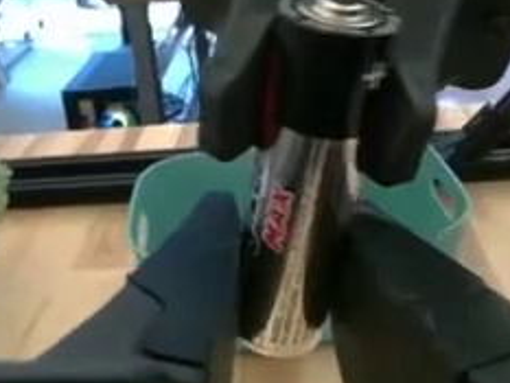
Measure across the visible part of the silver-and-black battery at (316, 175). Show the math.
Real size ≈ 1.3 cm
Opposite edges: (258, 161), (358, 185)
Apparent size = √((358 - 258)² + (185 - 161)²) = 103 px
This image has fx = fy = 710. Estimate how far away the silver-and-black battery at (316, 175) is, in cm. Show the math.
Distance = focal length × real size / apparent size = 710 × 1.3 / 103 = 9.0 cm
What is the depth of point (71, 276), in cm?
53.4
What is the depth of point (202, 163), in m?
0.52
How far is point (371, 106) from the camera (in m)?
0.09
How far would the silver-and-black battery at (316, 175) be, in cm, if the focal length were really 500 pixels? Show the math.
Distance = focal length × real size / apparent size = 500 × 1.3 / 103 = 6.3 cm
